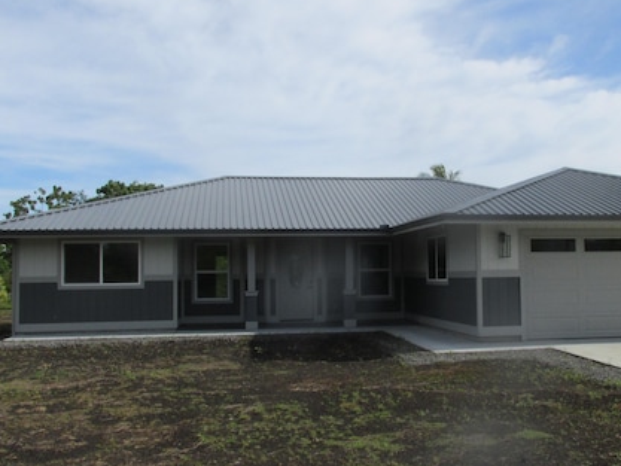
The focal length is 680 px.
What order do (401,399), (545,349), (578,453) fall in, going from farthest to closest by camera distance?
(545,349) > (401,399) > (578,453)

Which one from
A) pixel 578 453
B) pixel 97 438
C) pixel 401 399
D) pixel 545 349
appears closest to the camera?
pixel 578 453

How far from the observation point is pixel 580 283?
12.9 meters

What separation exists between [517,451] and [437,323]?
31.7ft

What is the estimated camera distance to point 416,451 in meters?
5.68

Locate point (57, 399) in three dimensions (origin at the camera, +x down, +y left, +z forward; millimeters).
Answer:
(2020, 3046, 8493)

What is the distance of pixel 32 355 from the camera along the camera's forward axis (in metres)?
12.8

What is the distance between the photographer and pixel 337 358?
11.4m

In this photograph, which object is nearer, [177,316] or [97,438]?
[97,438]

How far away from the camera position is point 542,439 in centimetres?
586

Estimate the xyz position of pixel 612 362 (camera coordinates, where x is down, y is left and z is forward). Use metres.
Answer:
(1.97, -4.57, 9.90)

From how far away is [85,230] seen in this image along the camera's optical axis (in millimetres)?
14982

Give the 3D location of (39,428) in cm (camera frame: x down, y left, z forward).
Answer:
(195, 269, 701)

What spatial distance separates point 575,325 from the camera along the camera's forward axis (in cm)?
1285

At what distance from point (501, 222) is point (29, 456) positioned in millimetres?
8727

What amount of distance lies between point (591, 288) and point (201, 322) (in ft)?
30.3

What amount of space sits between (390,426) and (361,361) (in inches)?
175

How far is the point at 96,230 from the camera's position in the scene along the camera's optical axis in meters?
15.0

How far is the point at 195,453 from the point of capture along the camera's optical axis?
5.86m

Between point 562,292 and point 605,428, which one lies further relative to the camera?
point 562,292

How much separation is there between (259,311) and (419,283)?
13.4 feet

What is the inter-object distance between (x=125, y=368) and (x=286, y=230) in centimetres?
548

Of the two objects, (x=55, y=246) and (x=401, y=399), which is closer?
(x=401, y=399)
